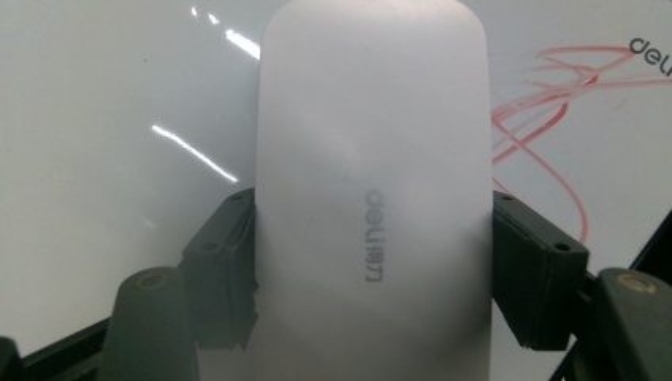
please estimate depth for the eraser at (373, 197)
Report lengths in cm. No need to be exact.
8 cm
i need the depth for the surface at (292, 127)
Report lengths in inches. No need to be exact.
3 in
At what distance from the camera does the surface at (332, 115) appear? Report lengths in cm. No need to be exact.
8 cm
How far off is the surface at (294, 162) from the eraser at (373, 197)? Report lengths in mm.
21 mm
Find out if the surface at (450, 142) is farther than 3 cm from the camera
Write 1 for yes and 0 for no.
1
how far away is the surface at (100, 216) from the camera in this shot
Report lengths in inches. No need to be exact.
5 in
